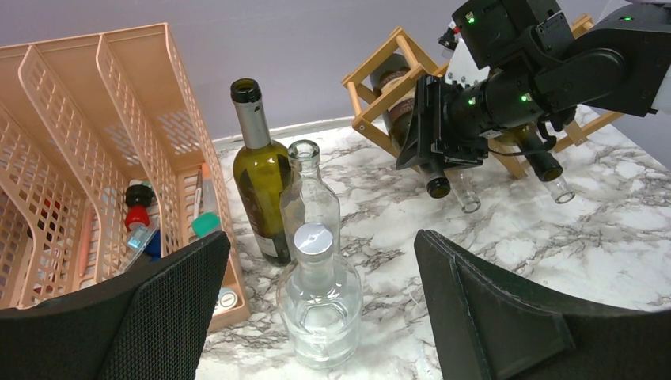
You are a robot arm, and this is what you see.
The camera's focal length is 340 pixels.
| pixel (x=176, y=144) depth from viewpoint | 60 cm |
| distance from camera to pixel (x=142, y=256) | 45 cm |
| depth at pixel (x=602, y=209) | 59 cm |
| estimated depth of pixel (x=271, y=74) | 66 cm |
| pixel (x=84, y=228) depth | 55 cm |
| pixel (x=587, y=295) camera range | 49 cm |
